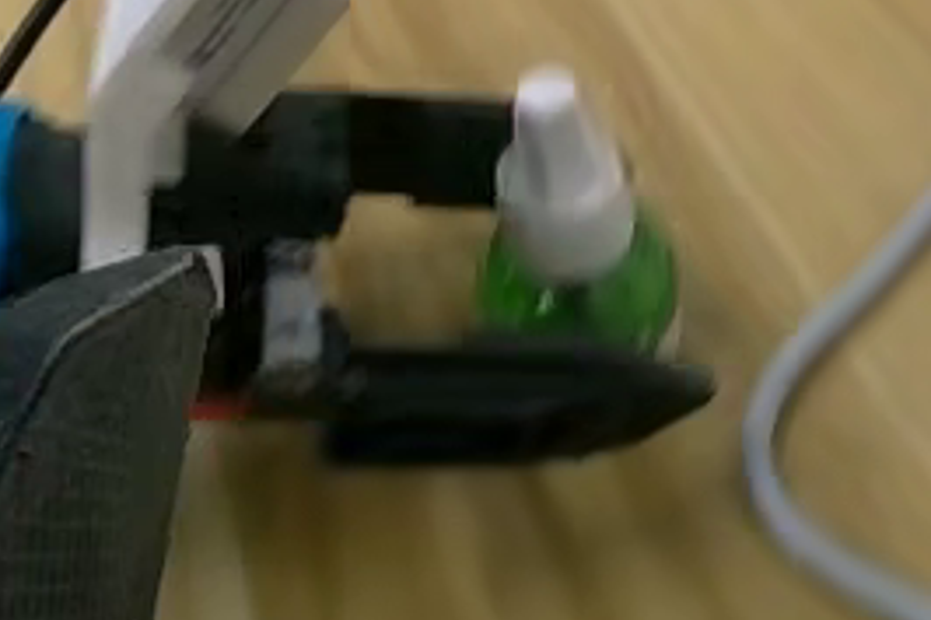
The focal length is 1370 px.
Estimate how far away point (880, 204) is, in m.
0.339
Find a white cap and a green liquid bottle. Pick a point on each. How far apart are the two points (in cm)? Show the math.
White cap: pixel (561, 183), depth: about 28.2 cm
Green liquid bottle: pixel (579, 260), depth: about 29.1 cm
Offset in the image plane: about 1.7 cm
Depth offset = 29.1 - 28.2 = 0.9 cm
Distance = sqrt(offset in the image plane^2 + depth offset^2) = sqrt(1.7^2 + 0.9^2) = 1.9 cm
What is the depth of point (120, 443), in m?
0.084
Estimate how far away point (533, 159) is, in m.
0.279
